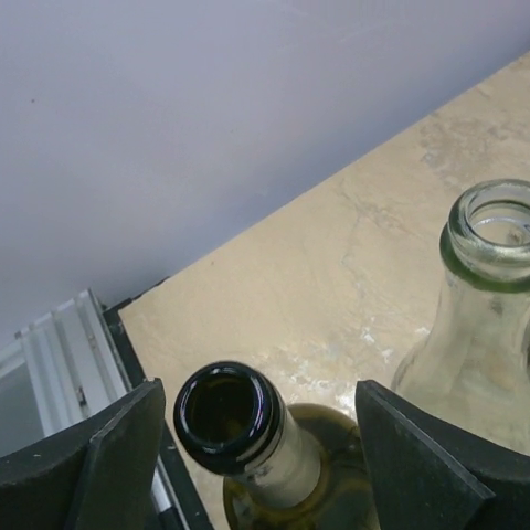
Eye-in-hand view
As far as I can tell, the wine bottle near (277, 469) is 0.14 meters from the camera.
